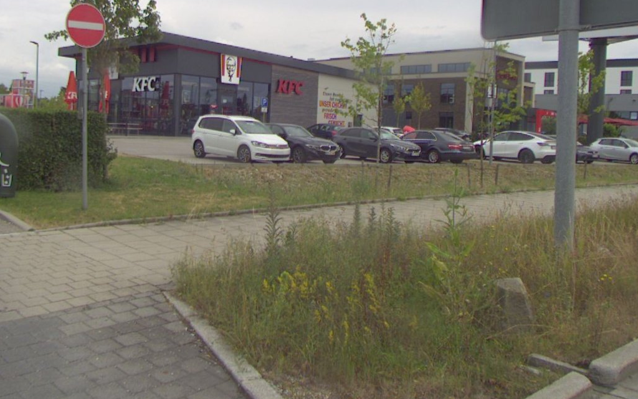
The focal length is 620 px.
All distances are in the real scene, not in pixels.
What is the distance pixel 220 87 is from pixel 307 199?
33037 mm

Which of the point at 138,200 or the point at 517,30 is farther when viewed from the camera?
the point at 138,200

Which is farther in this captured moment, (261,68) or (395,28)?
(261,68)

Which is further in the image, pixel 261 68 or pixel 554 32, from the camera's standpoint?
pixel 261 68

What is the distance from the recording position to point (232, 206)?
9442 millimetres

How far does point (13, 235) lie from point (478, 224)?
18.5 ft

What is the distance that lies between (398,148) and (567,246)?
1831 cm

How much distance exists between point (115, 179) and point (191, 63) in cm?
2968

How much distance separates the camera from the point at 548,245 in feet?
27.3

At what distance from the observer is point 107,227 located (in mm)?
7523

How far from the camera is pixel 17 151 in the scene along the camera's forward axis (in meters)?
9.27

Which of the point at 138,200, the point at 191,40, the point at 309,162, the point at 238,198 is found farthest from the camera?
the point at 191,40

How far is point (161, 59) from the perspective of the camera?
40.3 m

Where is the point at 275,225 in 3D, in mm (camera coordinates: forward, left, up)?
(8482, 604, -340)

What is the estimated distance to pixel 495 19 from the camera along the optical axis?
8958 mm

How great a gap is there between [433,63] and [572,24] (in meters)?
63.3

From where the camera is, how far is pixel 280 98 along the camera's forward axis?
4679 centimetres

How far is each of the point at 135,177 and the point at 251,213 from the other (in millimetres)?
4364

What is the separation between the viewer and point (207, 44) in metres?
40.5

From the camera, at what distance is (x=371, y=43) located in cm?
1833

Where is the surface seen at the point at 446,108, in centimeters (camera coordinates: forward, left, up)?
(6484, -1277, 900)

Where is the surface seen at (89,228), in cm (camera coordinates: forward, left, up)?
(738, 283, -36)

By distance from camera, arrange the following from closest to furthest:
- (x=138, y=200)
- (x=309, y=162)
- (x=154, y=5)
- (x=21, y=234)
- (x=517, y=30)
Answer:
(x=21, y=234), (x=517, y=30), (x=138, y=200), (x=154, y=5), (x=309, y=162)
